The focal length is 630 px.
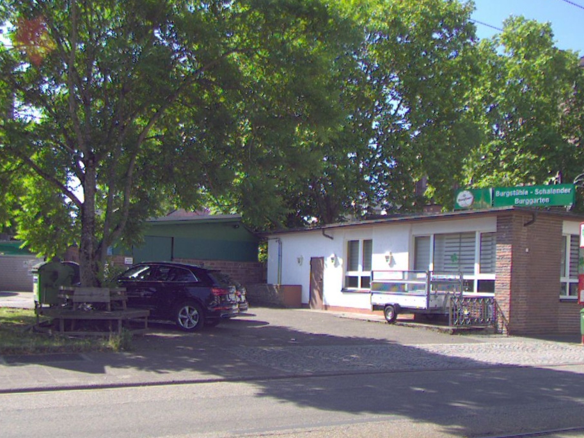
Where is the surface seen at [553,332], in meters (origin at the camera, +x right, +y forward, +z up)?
(6.90, 17.85, -2.98)

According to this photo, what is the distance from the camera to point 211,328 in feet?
47.7

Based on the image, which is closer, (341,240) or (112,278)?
(112,278)

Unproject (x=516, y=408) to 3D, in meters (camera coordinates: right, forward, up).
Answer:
(2.55, 7.51, -2.10)

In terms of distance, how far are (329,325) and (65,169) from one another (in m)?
7.61

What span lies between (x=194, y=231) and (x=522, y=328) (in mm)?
15011

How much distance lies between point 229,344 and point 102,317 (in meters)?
2.84

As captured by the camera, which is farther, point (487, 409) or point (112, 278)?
point (112, 278)

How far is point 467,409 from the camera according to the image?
7314mm

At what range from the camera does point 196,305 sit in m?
15.0

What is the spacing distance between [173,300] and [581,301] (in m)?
10.6

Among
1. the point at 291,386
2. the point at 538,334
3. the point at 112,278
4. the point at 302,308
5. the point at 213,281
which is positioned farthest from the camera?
the point at 302,308

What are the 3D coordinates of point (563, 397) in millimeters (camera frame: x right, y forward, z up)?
(3425, 8451, -2204)

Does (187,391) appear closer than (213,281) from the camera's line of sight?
Yes

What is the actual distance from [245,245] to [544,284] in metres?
14.1

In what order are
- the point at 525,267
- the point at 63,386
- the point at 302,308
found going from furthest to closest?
the point at 302,308 → the point at 525,267 → the point at 63,386

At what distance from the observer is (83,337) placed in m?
10.7

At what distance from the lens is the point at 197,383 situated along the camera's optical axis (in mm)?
8130

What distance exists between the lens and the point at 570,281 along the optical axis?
20.7m

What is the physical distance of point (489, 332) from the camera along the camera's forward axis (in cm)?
1685

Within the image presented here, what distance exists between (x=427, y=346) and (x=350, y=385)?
18.7ft

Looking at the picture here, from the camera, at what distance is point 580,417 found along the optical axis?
7.34 m

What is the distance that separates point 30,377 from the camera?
304 inches
